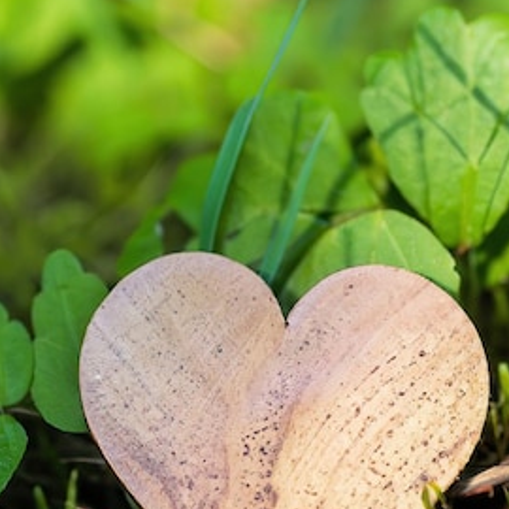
**Distance of the wooden heart from the lens? (in cm)**
25 cm.

**I'd like the distance from the camera to the green grass blade at (293, 208). (in cm)**
It's about 27 cm away.

**Give the 3D distance separating the green grass blade at (293, 208) and pixel (296, 349). (in cm)**
Best guess: 3 cm.

**Would you say pixel (127, 396) lies more than 60 cm from where the camera is? Yes or no?**
No

**How far does pixel (253, 293) lie from the point of view of this shot? (in cm)**
Roughly 25 cm.

**How far away does pixel (296, 349) sit from the point where this was shot? (in cm)**
It's roughly 25 cm from the lens.

